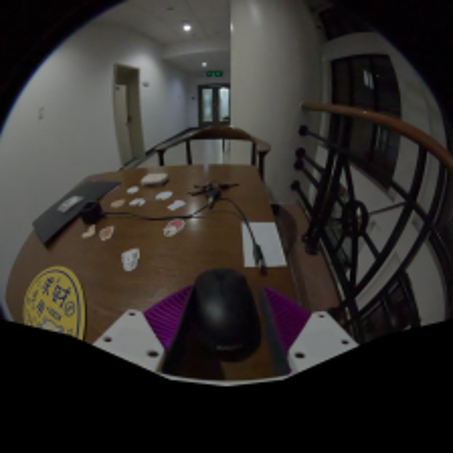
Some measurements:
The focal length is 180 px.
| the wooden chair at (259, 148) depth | 0.816m |
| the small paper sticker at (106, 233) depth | 0.283m |
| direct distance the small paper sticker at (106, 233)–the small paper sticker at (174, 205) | 0.157m |
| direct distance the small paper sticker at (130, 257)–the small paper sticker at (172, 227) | 0.093m |
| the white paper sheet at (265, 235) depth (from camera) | 0.286m |
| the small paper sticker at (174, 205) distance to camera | 0.361m |
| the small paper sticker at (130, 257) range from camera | 0.241m |
